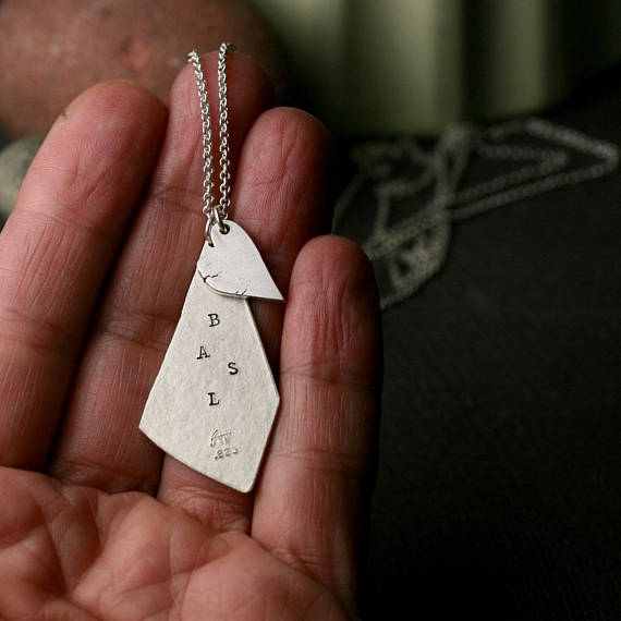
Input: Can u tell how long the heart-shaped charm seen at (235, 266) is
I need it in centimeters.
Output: Roughly 1.7 centimetres.
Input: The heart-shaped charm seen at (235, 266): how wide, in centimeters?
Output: Roughly 1.1 centimetres.
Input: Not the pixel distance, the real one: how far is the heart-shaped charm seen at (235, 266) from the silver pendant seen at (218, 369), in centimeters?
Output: Roughly 1.9 centimetres.
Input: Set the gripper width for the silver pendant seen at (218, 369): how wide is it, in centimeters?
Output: Roughly 1.9 centimetres.
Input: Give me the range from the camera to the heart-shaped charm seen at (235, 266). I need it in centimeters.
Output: Roughly 23.0 centimetres.
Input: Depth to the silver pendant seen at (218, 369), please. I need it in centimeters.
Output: Roughly 23.1 centimetres.
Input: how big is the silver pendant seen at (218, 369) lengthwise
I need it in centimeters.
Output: Roughly 4.5 centimetres.
